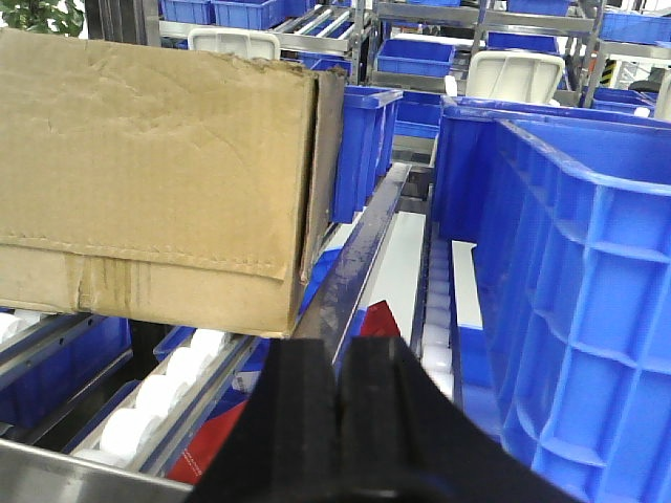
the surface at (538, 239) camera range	30.0 cm
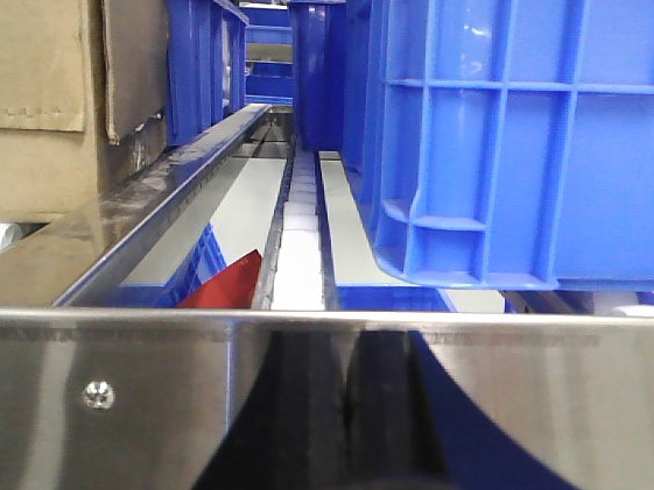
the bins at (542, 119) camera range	22.5 cm
